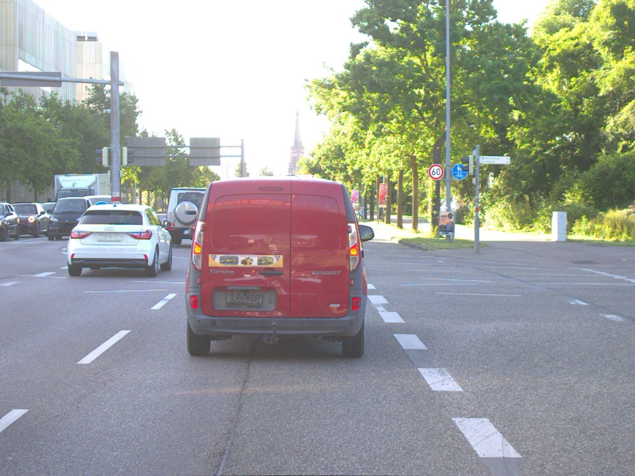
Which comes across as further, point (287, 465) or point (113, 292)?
point (113, 292)

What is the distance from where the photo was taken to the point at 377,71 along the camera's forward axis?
54865 millimetres

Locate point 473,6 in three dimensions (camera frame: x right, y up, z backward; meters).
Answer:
(6.24, 9.21, -54.56)

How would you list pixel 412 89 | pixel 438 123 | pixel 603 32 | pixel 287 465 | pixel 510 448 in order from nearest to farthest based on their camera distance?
pixel 287 465 → pixel 510 448 → pixel 412 89 → pixel 438 123 → pixel 603 32

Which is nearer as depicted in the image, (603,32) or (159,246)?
(159,246)

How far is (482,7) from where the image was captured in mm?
56630

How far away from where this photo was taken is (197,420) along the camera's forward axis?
31.1 ft

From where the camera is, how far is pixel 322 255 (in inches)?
491

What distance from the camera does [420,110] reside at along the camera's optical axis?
5318 centimetres

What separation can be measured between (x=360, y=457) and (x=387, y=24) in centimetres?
4741

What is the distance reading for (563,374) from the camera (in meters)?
12.3

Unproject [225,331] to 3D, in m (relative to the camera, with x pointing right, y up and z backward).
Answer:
(-0.84, -0.85, -12.42)

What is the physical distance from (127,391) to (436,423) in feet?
8.71

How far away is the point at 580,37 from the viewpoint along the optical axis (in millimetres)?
71865

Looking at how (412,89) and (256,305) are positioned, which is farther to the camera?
(412,89)

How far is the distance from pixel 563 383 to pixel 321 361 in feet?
7.86

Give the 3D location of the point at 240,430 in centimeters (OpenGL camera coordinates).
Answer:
(-51, -127, -904)

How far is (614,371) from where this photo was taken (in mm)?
12527

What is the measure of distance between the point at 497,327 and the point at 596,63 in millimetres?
58218

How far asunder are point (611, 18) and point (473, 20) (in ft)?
43.2

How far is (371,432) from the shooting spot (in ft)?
29.7

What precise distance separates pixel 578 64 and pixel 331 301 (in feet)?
201

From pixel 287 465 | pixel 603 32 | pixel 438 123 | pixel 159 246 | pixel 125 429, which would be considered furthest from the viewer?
pixel 603 32
